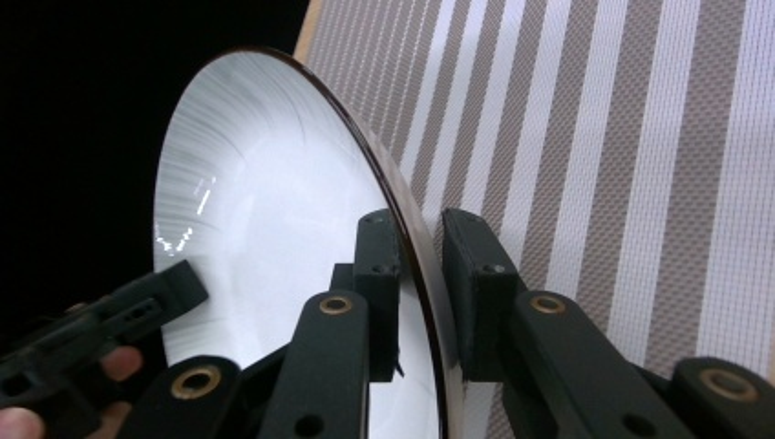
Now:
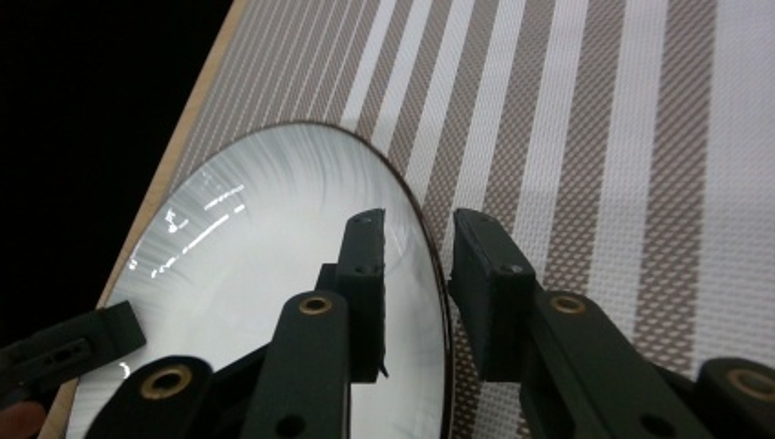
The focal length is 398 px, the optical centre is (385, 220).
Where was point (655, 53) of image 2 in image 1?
out of view
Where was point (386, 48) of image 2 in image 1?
out of view
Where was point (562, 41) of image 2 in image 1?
out of view
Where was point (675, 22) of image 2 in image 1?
out of view
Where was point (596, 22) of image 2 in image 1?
out of view
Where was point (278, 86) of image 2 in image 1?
[373, 24]
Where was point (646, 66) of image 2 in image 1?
out of view
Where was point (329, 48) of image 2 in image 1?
out of view
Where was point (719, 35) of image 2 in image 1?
out of view
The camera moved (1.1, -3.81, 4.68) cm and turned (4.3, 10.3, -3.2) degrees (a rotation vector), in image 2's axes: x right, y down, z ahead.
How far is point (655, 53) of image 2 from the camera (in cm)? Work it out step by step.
In image 1: out of view, so can't triangulate
Estimated depth ≈ 11.4 cm
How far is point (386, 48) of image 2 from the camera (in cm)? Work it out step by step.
In image 1: out of view, so can't triangulate
Estimated depth ≈ 18.4 cm
